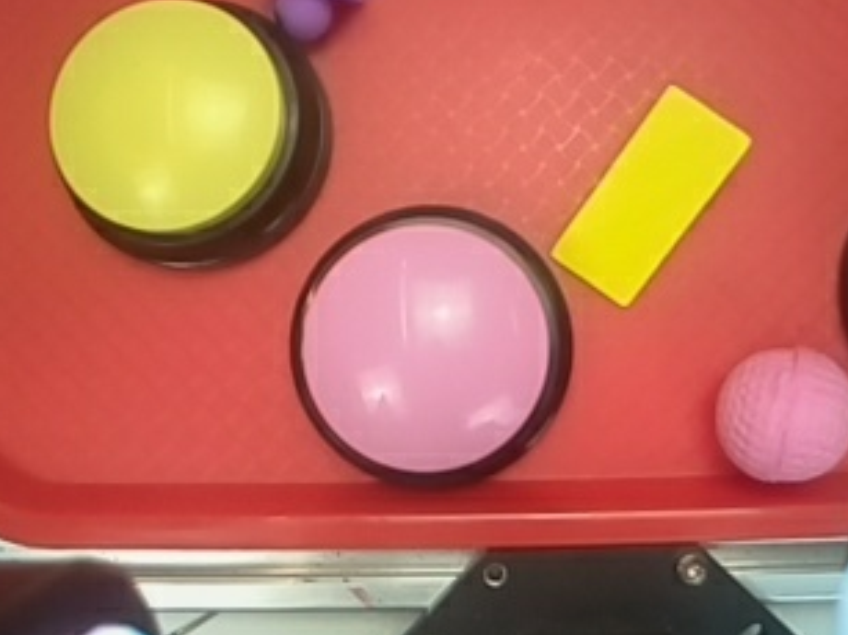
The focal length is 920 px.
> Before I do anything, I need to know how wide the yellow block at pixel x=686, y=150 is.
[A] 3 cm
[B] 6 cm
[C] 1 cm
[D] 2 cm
[A] 3 cm
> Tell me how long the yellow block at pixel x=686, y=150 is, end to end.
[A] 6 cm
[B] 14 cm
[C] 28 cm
[A] 6 cm
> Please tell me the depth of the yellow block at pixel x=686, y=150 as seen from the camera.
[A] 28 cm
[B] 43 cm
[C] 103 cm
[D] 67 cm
[A] 28 cm
